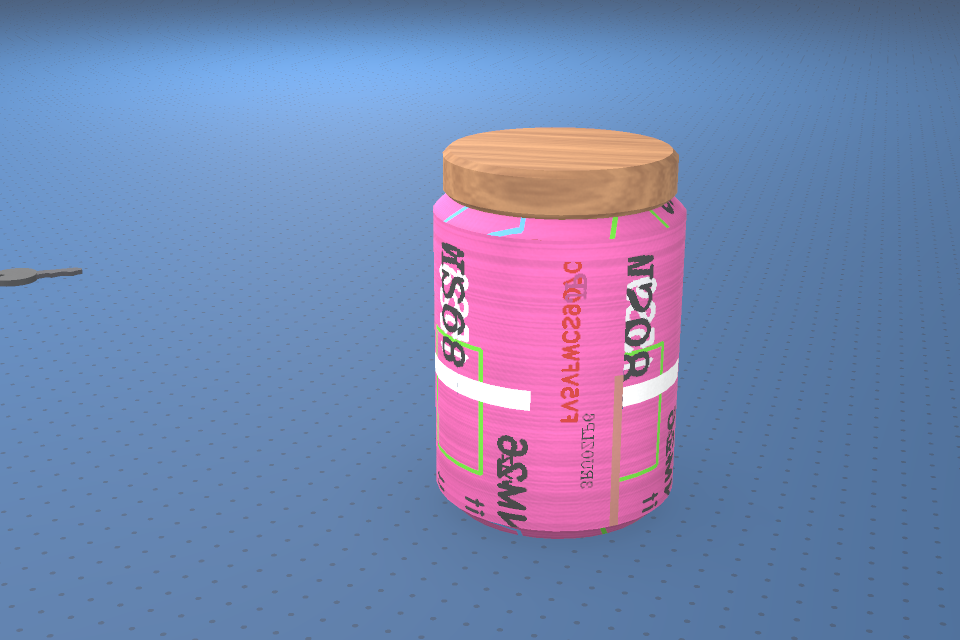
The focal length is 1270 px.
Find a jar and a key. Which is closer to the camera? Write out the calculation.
Jar: at (557, 328), depth ≈ 38.5 cm
Key: at (32, 275), depth ≈ 68.6 cm
Depths: 38.5 < 68.6
Closer to the camera: jar
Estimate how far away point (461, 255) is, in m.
0.393
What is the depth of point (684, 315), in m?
0.632
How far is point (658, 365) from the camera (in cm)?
40.4
